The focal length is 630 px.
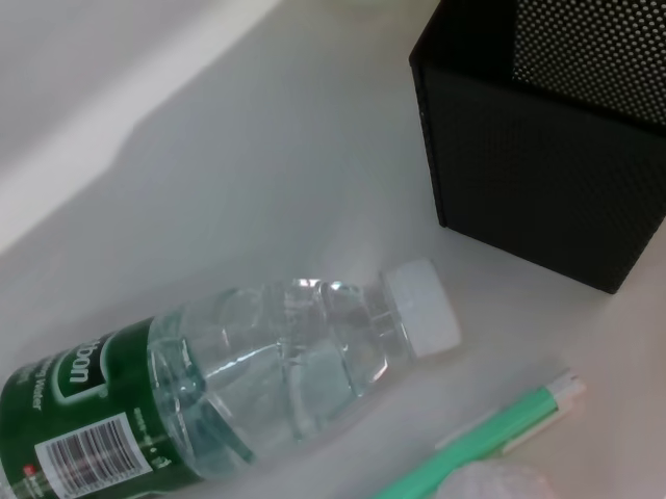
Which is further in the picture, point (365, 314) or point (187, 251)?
point (187, 251)

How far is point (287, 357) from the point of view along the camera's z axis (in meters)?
0.206

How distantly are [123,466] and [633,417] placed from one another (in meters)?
0.170

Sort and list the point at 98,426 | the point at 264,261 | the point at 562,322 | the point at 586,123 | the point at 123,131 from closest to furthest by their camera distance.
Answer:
the point at 586,123 < the point at 98,426 < the point at 562,322 < the point at 264,261 < the point at 123,131

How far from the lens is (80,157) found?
315 mm

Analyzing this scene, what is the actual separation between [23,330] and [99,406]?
111mm

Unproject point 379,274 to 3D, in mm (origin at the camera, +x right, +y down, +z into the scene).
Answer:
(16, 10, 258)

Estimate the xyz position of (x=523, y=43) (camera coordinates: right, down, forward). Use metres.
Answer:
(0.071, -0.080, 0.245)

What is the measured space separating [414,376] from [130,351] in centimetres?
10.3

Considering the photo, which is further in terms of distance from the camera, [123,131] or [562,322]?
[123,131]

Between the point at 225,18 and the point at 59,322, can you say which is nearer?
the point at 59,322

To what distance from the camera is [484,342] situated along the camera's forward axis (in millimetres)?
239

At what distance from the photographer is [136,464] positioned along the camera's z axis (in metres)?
0.198

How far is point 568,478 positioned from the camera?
0.217 m

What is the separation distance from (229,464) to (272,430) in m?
0.017

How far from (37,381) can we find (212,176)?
0.121 metres

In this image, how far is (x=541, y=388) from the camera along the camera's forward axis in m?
0.218

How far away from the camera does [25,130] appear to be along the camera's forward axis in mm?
329

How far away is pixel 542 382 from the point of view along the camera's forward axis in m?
0.230

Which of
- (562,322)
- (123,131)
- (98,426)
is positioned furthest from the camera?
(123,131)

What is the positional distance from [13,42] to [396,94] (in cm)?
22.4

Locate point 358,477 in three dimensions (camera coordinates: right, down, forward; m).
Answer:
(0.007, 0.083, 0.232)

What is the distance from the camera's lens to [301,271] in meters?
0.266
